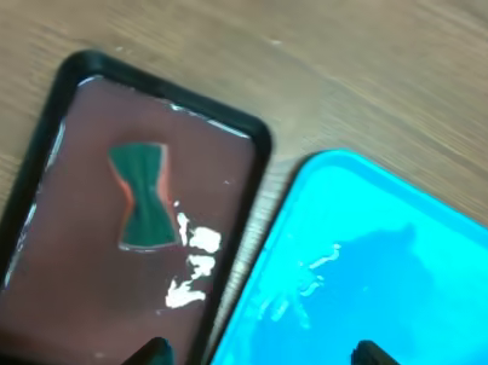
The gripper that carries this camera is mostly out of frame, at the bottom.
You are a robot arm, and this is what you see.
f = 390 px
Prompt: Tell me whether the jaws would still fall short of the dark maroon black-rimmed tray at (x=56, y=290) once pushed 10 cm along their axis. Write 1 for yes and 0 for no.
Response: 1

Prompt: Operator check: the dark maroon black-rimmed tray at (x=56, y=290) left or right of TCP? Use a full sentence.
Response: Compared with the jaws, the dark maroon black-rimmed tray at (x=56, y=290) is off to the left.

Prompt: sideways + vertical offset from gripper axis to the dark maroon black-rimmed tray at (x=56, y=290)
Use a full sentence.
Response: Aligning the claw with the dark maroon black-rimmed tray at (x=56, y=290) in the tool frame takes 17.9 cm to the left and 13.3 cm down.

